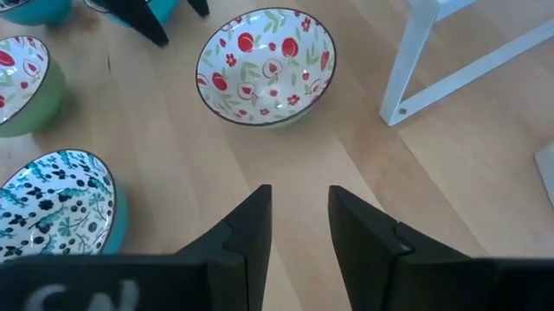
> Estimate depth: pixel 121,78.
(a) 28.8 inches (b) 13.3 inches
b
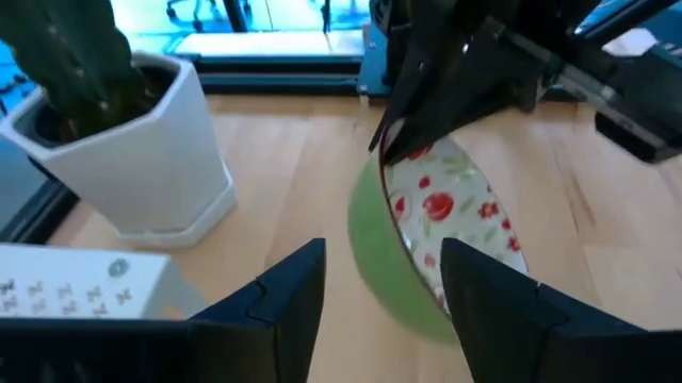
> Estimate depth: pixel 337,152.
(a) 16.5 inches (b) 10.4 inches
a
